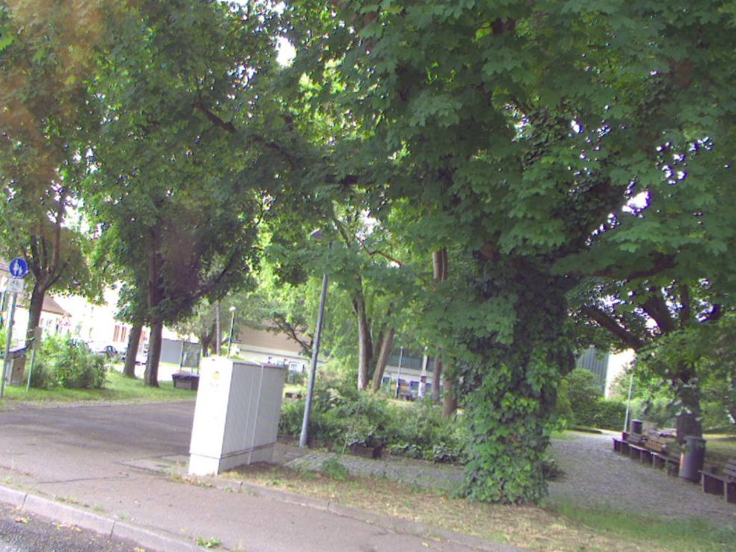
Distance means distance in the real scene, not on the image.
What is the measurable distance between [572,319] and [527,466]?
5.51ft

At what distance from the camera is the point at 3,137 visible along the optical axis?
1173 cm

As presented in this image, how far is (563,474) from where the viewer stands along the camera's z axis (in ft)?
53.4

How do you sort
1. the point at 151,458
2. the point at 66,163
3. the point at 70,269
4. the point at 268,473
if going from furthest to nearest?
the point at 70,269 → the point at 66,163 → the point at 151,458 → the point at 268,473

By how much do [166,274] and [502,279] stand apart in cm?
1848

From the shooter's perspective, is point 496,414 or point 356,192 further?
point 356,192

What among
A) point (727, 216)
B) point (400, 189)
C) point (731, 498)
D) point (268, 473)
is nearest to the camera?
point (727, 216)

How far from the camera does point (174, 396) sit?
958 inches

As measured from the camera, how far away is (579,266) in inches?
296

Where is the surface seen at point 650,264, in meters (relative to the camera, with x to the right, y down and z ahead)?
(2.57, -0.07, 7.24)

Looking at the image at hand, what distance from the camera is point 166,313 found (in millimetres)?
26046

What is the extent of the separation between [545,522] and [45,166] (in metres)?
9.71

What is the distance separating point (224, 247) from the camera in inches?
981

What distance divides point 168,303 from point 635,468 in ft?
52.1

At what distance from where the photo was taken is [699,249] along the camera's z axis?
22.0ft

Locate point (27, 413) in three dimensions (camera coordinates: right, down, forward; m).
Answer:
(-6.45, 2.49, 13.03)

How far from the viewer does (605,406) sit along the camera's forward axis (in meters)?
55.0

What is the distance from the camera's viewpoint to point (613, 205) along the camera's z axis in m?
8.67

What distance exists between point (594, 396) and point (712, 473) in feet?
86.0

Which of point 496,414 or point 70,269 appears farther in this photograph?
point 70,269

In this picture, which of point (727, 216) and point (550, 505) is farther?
point (550, 505)

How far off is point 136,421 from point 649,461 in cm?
1610

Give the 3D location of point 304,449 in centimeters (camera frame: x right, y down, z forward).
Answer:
(-120, 315, 1359)
